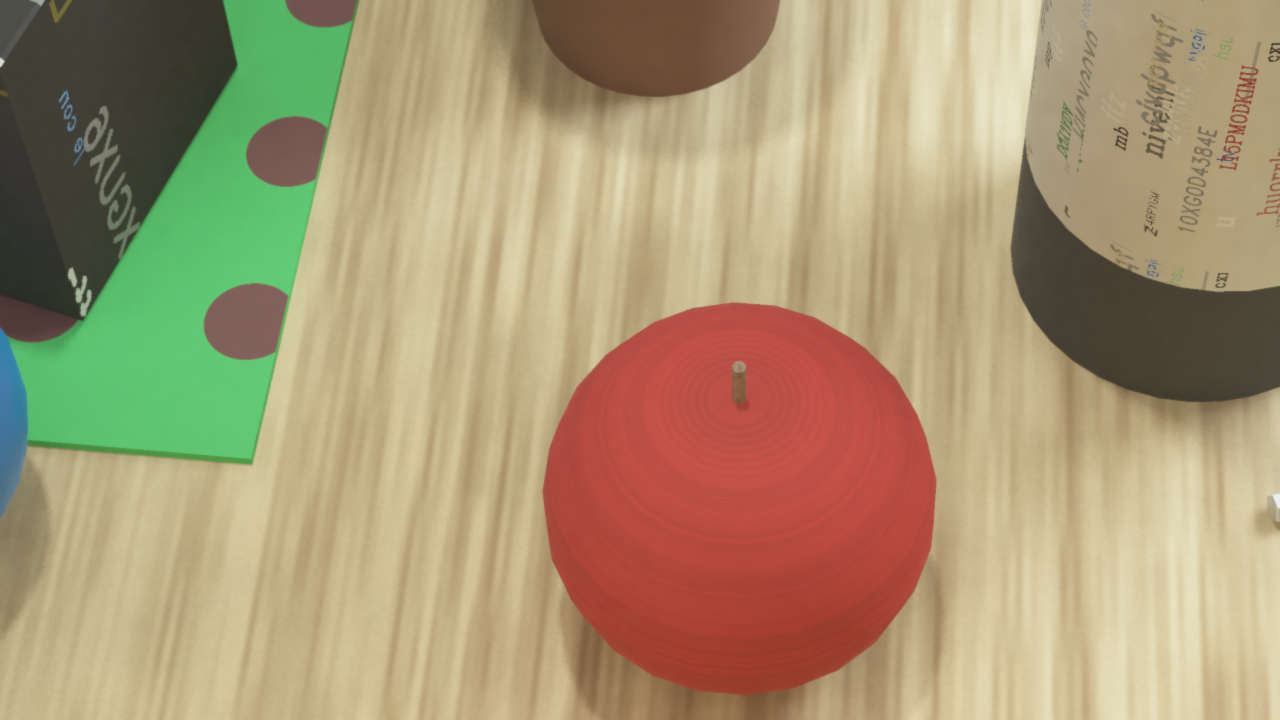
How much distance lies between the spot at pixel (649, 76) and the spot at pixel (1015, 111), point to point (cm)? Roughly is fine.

8 centimeters

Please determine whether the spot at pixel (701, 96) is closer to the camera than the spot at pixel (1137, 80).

No

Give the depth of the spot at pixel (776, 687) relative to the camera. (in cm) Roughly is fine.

54 centimeters

